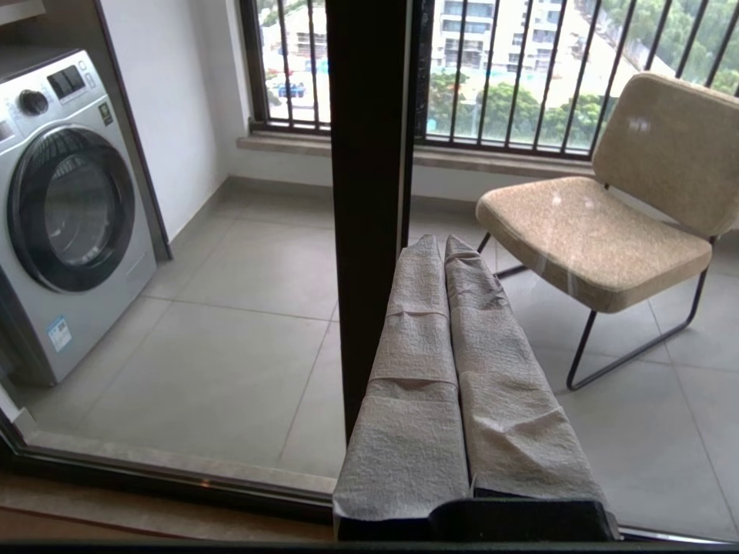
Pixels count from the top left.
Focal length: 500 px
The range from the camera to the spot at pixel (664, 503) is 1.21 m.
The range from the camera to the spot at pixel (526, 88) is 2.03 m.
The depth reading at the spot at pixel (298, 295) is 1.83 m.
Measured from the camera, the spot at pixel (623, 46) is 1.86 m away.
